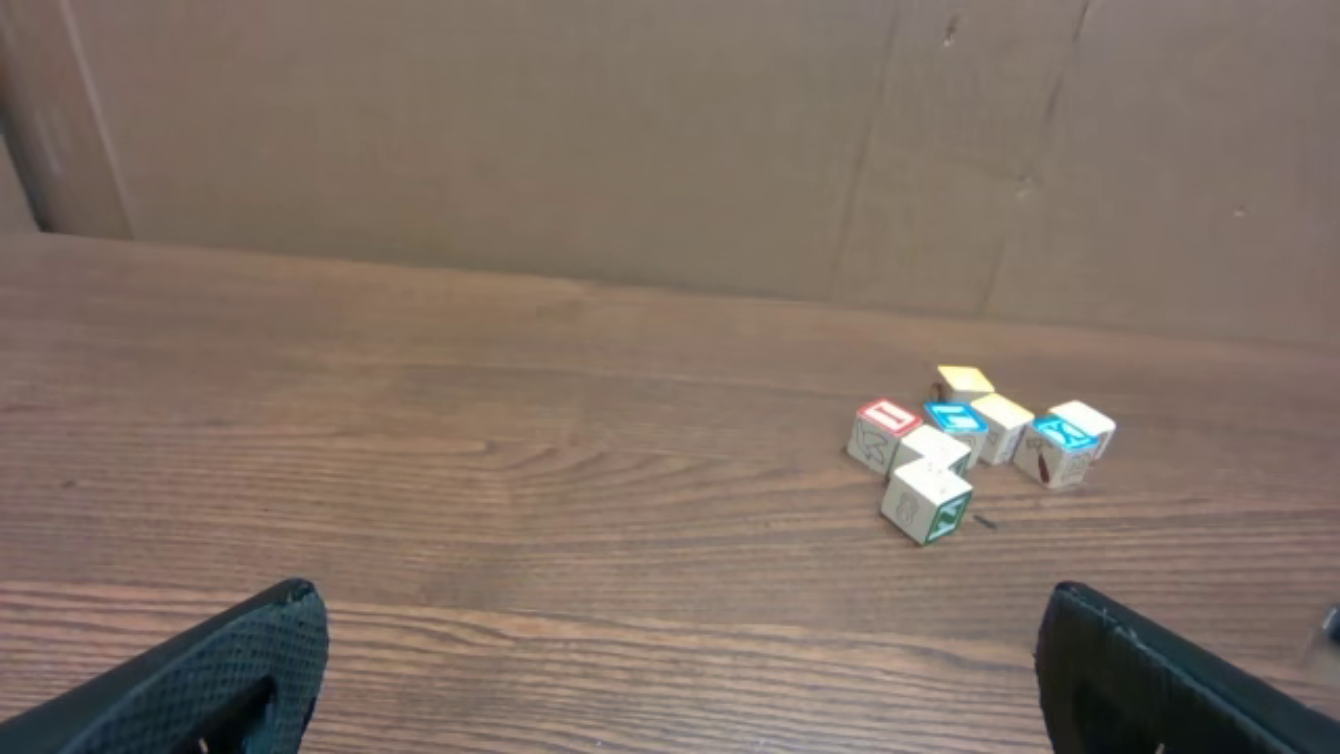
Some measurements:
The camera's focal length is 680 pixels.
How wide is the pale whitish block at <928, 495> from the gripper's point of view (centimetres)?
approx. 4.0 cm

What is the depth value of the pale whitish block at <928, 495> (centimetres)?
approx. 34.9 cm

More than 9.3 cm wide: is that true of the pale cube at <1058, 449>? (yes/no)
no

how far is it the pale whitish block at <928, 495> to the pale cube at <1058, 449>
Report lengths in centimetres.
approx. 11.5 cm

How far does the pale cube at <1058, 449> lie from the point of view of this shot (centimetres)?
approx. 40.5 cm

